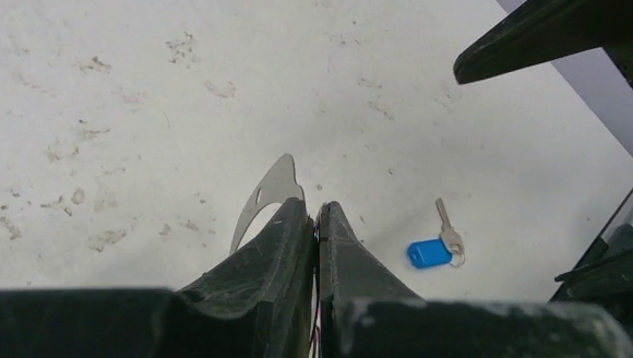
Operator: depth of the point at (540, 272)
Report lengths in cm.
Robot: It's about 44.4 centimetres away.
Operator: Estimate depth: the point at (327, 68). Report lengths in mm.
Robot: Close to 448 millimetres.
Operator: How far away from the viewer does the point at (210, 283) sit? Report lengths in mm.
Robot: Depth: 85 millimetres.
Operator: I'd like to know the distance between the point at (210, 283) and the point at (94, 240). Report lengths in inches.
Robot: Roughly 9.1 inches in a straight line.
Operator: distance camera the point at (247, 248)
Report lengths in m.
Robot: About 0.103 metres from the camera.
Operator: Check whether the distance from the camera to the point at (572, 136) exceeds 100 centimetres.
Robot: no
